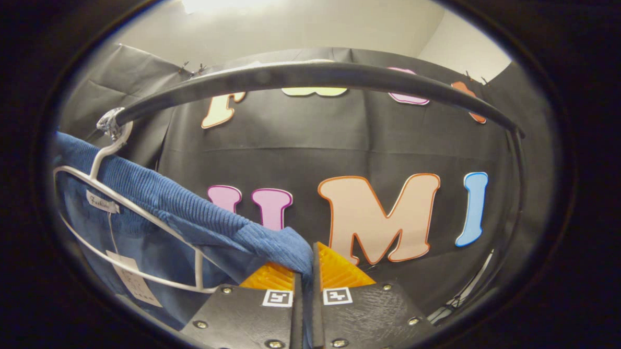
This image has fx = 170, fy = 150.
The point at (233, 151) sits 0.500 m from the camera.
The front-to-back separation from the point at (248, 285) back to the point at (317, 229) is 0.347 m.
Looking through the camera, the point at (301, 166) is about 0.450 m away.
